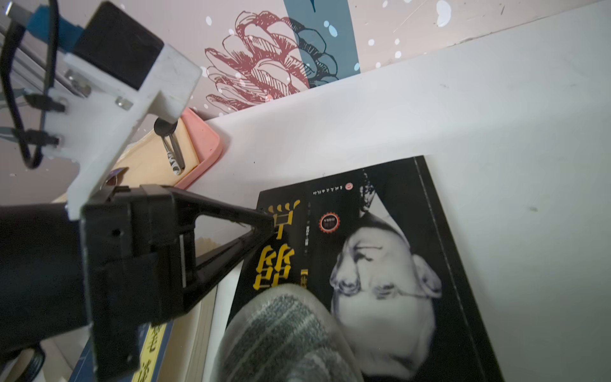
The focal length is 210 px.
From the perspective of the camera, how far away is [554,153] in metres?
0.140

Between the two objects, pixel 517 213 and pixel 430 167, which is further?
pixel 430 167

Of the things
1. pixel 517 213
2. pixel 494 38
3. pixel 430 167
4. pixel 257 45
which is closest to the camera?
pixel 517 213

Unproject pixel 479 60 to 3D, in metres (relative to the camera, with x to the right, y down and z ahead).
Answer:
(0.191, -0.131, 0.229)

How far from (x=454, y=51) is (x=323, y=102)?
16.2cm

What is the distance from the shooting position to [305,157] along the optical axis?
0.821 feet

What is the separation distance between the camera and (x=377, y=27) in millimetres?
274

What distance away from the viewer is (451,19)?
9.97 inches

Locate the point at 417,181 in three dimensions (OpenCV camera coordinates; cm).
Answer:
(8.6, -0.6, 15.9)

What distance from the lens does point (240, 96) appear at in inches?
14.91

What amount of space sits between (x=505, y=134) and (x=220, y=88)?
0.385 m

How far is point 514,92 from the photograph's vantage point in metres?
0.187

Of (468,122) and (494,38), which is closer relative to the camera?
(468,122)

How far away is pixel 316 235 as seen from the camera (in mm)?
164

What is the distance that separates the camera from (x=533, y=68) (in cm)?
19.4

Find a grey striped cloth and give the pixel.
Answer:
(284, 337)

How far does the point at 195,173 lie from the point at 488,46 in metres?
0.385

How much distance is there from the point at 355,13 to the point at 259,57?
14.5 centimetres
